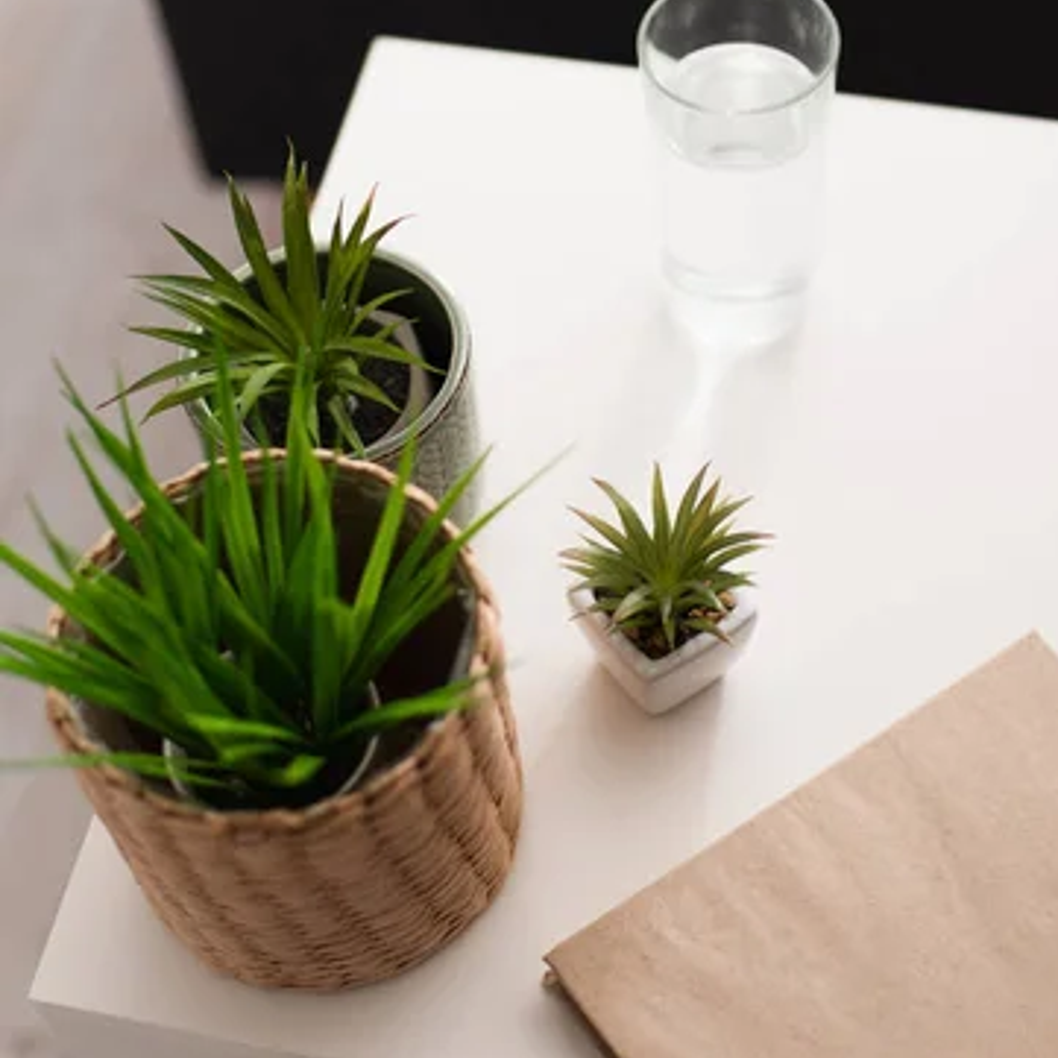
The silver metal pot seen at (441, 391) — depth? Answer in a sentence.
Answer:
Looking through the camera, the silver metal pot seen at (441, 391) is about 1.115 meters away.
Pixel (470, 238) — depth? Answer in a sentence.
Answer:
Looking through the camera, pixel (470, 238) is about 1.277 meters away.
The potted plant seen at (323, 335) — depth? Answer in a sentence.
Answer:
Looking through the camera, the potted plant seen at (323, 335) is about 1.108 meters away.
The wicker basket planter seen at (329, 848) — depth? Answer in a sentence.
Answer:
Looking through the camera, the wicker basket planter seen at (329, 848) is about 0.972 meters away.
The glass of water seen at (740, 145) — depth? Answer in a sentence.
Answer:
Looking through the camera, the glass of water seen at (740, 145) is about 1.215 meters away.
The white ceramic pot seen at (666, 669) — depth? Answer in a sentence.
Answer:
Looking through the camera, the white ceramic pot seen at (666, 669) is about 1.109 meters away.
